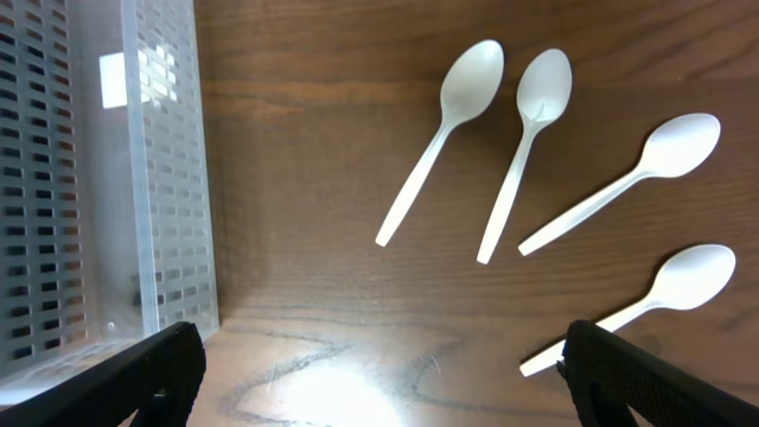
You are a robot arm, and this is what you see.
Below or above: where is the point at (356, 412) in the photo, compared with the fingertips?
Below

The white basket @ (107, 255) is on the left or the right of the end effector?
Left

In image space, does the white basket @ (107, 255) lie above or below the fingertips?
Above

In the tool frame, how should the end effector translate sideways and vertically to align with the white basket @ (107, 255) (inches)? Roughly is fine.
Left: 8in; down: 3in

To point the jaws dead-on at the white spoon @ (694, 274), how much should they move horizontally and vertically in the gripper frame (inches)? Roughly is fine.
Right: 9in; down: 3in

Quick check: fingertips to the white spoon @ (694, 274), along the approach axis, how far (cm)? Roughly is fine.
15cm

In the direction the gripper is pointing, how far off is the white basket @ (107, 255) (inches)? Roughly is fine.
7in

